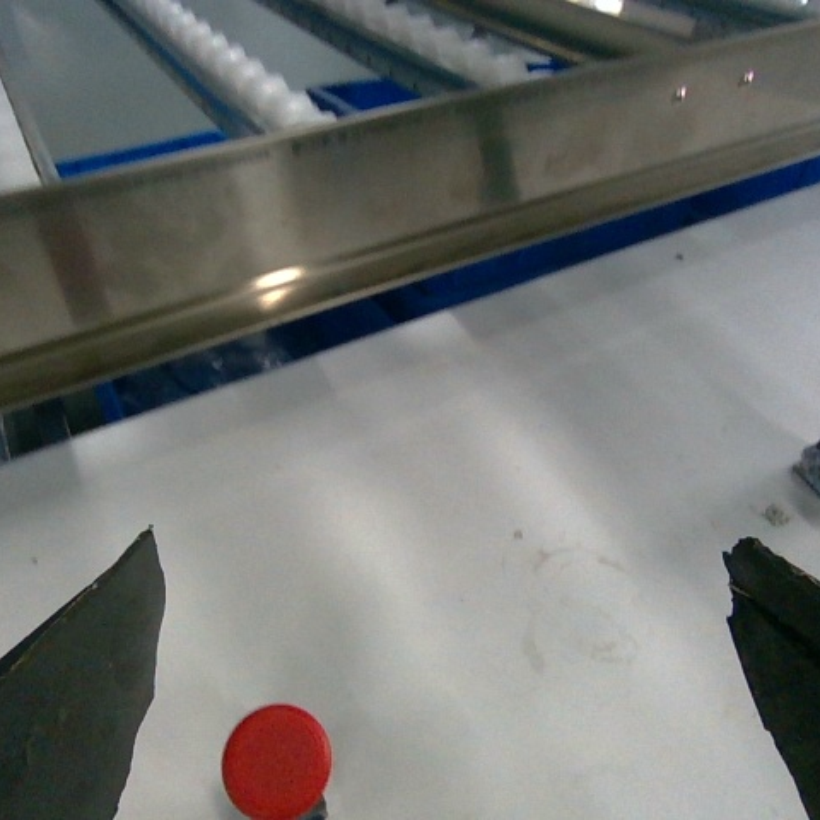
[request] distance left right from fingers to the red button near (x=277, y=759)? [centimetres]
[reply] 4.4 centimeters left
